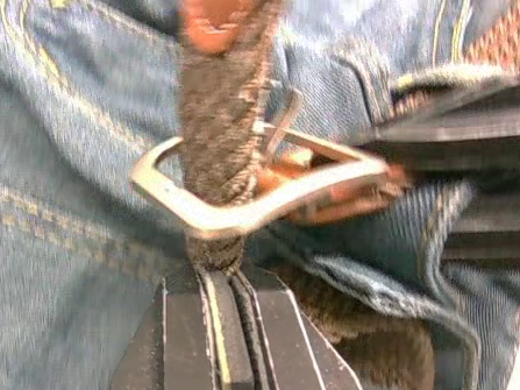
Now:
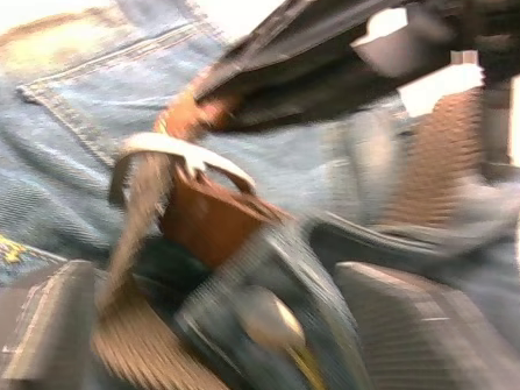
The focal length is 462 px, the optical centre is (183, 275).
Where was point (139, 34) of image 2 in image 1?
out of view
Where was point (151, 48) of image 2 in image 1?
out of view
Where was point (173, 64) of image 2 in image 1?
out of view
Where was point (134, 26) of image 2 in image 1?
out of view
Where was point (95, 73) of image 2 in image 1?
out of view
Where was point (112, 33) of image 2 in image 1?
out of view
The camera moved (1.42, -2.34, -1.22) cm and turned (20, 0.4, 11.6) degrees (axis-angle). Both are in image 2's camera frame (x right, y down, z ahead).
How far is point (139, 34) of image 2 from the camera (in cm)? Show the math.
In image 1: out of view, so can't triangulate
Depth by eye ≈ 31.7 cm
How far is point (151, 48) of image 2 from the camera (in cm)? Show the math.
In image 1: out of view, so can't triangulate
Depth by eye ≈ 31.3 cm
